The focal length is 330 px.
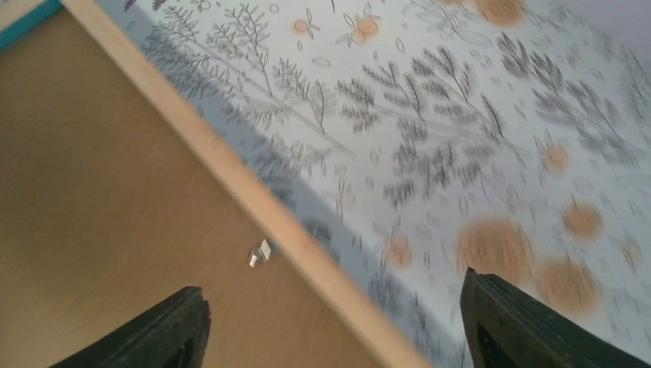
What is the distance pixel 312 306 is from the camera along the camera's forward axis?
17.3cm

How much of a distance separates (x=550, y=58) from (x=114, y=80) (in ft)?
0.892

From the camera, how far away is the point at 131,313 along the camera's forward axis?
173mm

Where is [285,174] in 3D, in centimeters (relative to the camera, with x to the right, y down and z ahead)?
(-2.3, -0.7, 18.8)

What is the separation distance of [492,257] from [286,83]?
0.155m

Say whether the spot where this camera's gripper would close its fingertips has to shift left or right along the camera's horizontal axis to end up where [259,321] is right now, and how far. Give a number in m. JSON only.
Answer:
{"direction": "left", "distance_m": 0.037}

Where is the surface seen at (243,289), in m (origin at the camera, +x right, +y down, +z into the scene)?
(-0.044, 0.055, 0.175)

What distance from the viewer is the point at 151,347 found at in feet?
0.220

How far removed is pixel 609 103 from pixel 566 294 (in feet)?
0.387

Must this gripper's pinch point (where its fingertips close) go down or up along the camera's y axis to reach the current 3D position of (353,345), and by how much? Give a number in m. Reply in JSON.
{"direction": "down", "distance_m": 0.048}

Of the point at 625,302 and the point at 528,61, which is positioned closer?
the point at 625,302

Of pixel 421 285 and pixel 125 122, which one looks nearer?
pixel 421 285

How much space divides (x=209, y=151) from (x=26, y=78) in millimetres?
129

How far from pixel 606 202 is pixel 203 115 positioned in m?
0.238

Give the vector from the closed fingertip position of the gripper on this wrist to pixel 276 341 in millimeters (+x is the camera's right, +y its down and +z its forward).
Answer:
(-28, 46, 74)

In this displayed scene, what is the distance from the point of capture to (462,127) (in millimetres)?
194

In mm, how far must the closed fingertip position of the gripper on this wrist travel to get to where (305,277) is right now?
83

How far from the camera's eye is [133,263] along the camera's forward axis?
0.178 metres

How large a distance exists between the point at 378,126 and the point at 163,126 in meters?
0.127

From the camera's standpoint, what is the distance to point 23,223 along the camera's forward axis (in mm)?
183

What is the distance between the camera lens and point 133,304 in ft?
0.569

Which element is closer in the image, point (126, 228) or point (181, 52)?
point (126, 228)

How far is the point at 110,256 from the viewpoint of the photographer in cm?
17.9

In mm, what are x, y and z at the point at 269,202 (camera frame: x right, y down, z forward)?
(-30, 8, 173)

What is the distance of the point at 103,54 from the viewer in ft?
0.676
